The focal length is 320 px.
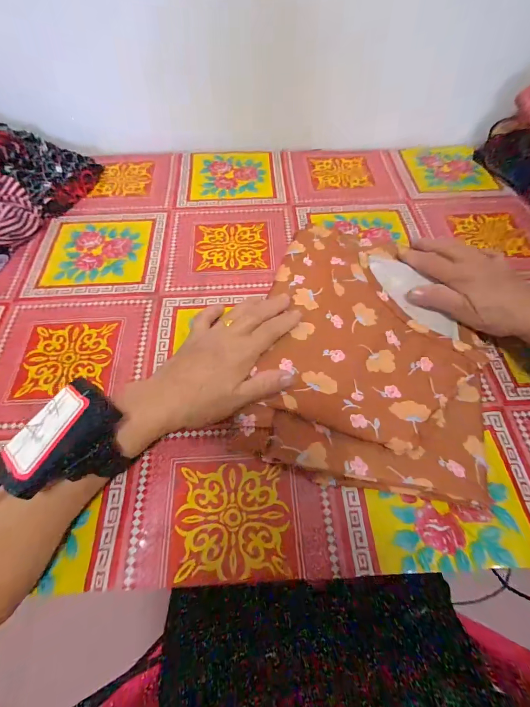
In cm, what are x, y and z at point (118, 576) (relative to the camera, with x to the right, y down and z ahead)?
(-10.3, 15.7, 22.8)

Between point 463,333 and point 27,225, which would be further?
point 27,225

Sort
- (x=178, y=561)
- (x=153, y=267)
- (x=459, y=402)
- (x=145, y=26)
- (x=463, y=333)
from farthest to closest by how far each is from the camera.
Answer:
(x=145, y=26), (x=153, y=267), (x=463, y=333), (x=459, y=402), (x=178, y=561)

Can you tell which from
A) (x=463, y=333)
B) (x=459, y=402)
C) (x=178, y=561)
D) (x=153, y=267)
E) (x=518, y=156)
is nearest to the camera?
(x=178, y=561)

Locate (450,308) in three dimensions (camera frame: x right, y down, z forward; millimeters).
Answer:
(181, -44, 316)

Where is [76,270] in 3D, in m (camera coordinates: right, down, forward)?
(-0.222, -0.098, 0.382)

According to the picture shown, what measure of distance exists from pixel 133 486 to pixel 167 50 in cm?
86.6

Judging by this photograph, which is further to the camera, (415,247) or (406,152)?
(406,152)

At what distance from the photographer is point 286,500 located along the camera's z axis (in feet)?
0.837

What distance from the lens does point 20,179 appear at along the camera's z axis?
16.03 inches

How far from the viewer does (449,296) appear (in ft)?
1.037

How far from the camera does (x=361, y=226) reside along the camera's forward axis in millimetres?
413

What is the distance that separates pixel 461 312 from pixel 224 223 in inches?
11.56

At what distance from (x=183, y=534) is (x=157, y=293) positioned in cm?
24.1

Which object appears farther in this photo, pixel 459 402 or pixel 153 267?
pixel 153 267

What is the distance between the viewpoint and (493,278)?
0.317m

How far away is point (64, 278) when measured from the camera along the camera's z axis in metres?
0.376

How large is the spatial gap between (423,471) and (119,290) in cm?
34.7

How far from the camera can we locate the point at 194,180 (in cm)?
46.4

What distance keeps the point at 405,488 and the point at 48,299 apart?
0.398 metres

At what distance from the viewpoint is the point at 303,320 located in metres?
0.317

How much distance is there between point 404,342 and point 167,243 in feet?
0.975

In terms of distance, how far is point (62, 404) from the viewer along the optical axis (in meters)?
0.194
